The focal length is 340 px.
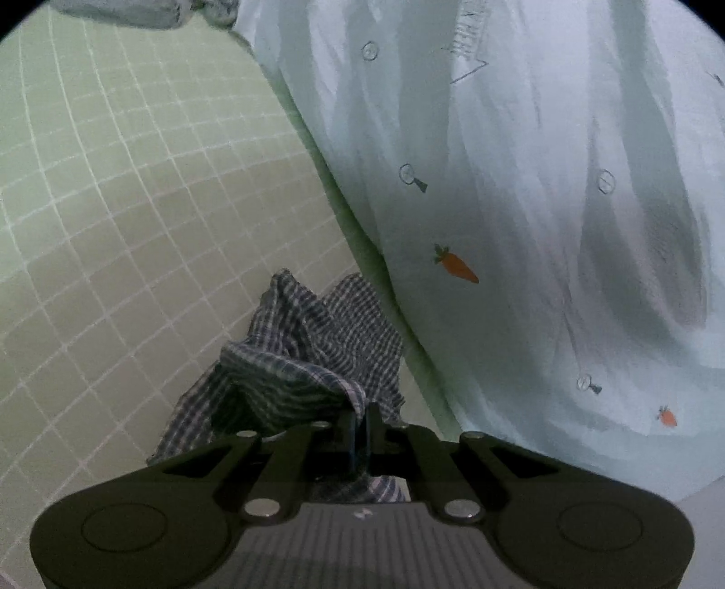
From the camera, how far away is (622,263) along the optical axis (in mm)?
315

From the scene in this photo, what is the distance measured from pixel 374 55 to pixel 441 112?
111 mm

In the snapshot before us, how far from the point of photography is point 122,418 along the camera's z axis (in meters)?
0.197

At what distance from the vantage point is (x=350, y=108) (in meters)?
0.380

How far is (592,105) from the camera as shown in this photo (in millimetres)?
229

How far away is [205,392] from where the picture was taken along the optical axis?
250mm

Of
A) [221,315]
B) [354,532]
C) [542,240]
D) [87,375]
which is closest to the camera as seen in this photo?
[354,532]

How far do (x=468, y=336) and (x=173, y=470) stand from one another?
0.469 metres

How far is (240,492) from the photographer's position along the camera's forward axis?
0.070 meters

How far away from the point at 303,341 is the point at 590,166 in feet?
1.167

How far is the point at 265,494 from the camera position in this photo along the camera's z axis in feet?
0.207

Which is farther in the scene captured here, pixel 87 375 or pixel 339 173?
pixel 339 173

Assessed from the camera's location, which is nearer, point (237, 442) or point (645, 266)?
point (237, 442)

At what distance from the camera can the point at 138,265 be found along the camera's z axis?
0.228 meters

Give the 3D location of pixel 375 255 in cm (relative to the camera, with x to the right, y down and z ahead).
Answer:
(0.8, -12.2, 51.7)

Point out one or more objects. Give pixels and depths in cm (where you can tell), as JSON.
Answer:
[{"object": "dark blue-and-white checked garment", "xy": [300, 362]}, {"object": "green gridded bed sheet", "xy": [113, 204], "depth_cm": 20.9}]

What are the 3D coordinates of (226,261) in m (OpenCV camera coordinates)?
(-0.137, -0.071, 0.304)

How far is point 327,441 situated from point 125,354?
0.667ft
